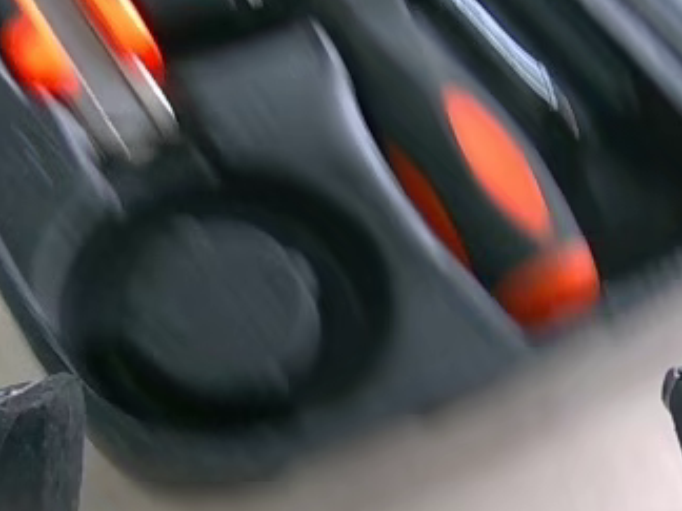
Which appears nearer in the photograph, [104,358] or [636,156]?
[104,358]

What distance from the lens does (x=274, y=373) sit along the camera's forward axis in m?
0.143

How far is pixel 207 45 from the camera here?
0.190 metres

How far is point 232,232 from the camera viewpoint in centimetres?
16.1

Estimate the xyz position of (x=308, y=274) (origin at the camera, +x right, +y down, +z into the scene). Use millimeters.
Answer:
(-6, 4, 158)

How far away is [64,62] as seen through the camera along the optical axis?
17.1 centimetres

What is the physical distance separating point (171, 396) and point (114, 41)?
0.262 feet

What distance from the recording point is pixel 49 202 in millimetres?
151

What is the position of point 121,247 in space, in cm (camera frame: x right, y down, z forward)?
(-4.1, -0.1, 15.3)

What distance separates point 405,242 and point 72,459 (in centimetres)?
8.4

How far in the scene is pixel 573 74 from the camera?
0.196 m

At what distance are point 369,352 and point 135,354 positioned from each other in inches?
1.60

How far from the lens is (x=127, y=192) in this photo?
159 millimetres

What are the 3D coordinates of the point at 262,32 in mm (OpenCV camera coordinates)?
(-18, -50, 192)

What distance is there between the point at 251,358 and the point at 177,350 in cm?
1.3

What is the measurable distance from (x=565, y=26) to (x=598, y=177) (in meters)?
0.038

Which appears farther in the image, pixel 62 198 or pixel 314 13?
pixel 314 13

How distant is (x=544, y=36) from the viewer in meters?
0.201

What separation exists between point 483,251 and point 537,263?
0.010 meters

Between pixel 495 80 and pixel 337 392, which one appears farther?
pixel 495 80

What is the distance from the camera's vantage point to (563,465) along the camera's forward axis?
0.538 feet
